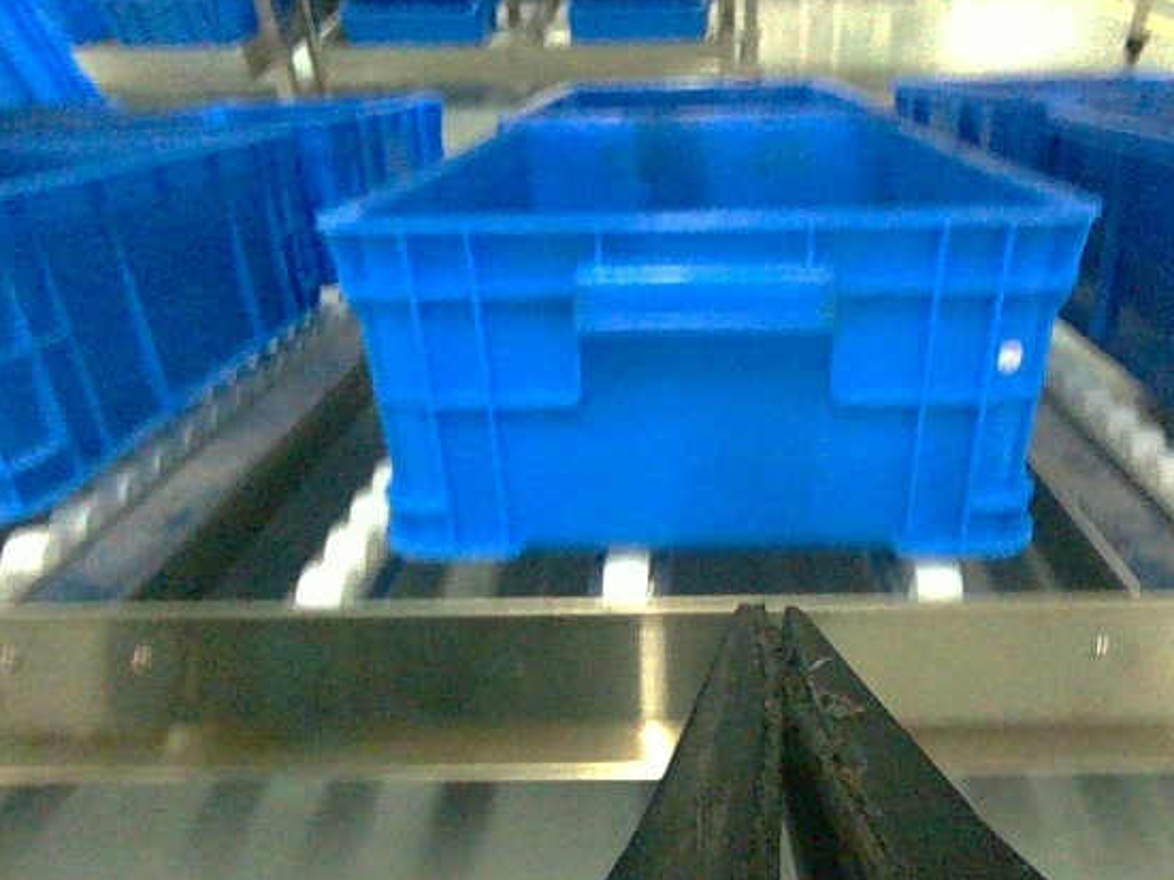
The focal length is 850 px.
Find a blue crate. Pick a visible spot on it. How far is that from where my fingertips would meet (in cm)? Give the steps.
Where the fingertips would meet: at (752, 652), depth ≈ 10.1 cm
Blue crate: at (706, 331), depth ≈ 33.5 cm
Forward = object depth - fingertip depth = 33.5 - 10.1 = 23.4 cm
Right of the fingertips ≈ 0.3 cm
Down from the fingertips ≈ -7.4 cm
Straight-line distance = sqrt(forward^2 + right^2 + down^2) = sqrt(23.4^2 + 0.3^2 + (-7.4)^2) = 24.5 cm
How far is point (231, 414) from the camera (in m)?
0.627
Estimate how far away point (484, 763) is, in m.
0.370
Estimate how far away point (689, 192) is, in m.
0.736
